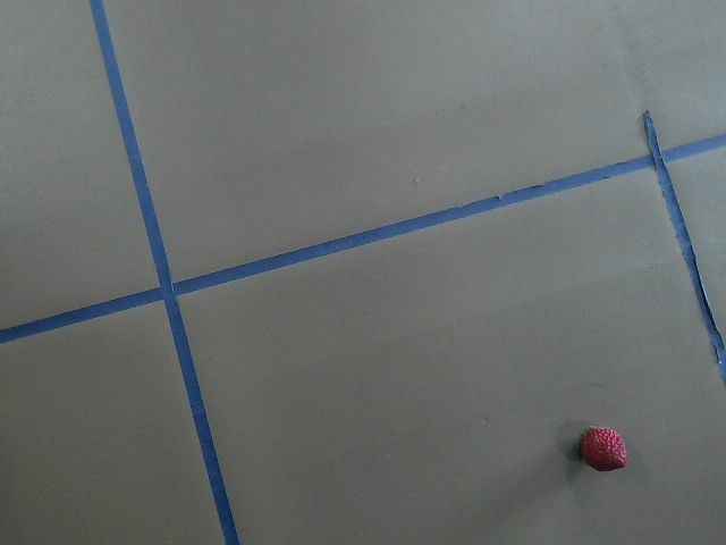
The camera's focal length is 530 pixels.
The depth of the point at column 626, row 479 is 0.401 metres.
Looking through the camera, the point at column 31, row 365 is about 0.391 metres away.
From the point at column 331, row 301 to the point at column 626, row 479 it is 0.263 metres.
